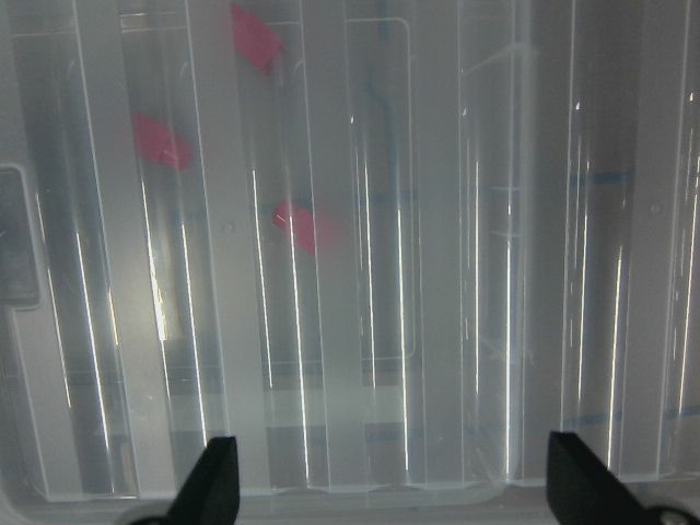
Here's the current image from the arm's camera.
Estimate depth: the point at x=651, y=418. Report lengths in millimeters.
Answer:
About 314 millimetres
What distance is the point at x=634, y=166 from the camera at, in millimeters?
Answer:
About 286 millimetres
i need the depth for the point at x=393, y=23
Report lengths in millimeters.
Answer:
About 274 millimetres
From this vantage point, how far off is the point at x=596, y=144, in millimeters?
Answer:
About 285 millimetres
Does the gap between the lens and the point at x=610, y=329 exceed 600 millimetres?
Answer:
No
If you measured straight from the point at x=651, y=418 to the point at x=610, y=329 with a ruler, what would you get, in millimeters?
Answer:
About 65 millimetres
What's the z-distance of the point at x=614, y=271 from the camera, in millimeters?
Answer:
About 297 millimetres
